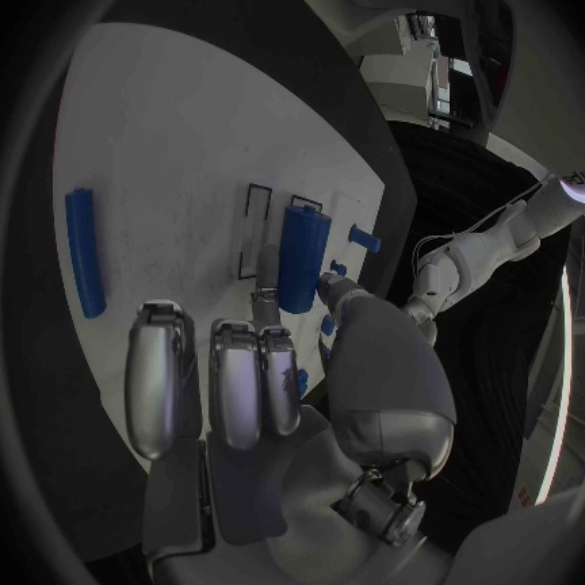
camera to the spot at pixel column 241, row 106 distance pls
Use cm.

9.4 cm

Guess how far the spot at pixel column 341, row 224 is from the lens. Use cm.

21.9 cm

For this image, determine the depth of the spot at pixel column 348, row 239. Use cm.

24.5 cm

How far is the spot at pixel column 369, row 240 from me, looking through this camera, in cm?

22.3 cm

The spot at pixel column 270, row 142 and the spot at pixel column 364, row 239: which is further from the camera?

the spot at pixel column 364, row 239

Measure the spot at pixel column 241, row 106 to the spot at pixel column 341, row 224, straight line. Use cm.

16.0 cm

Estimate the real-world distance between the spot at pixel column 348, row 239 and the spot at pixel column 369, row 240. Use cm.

3.1 cm

